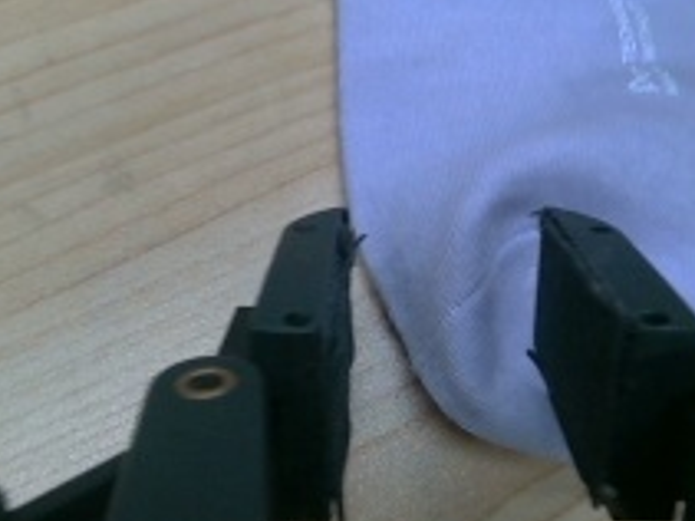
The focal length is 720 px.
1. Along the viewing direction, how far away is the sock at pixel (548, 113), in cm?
Roughly 12.0 cm
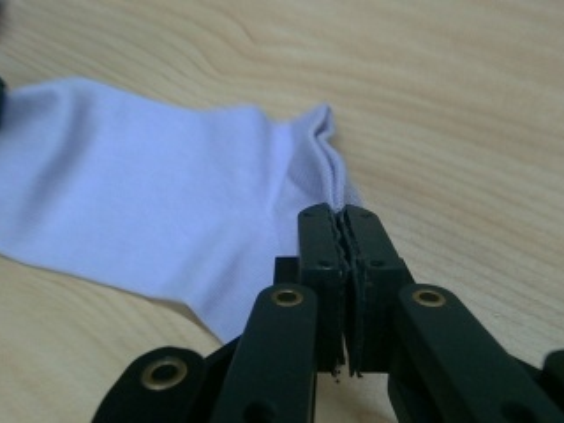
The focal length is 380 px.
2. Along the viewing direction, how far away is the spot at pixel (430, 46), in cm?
Roughly 17.3 cm
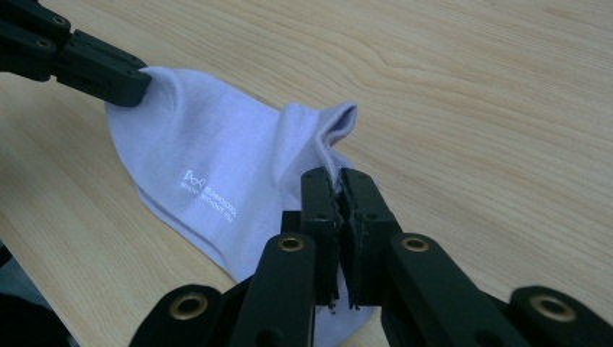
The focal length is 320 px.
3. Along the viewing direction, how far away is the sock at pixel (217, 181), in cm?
Roughly 17.4 cm
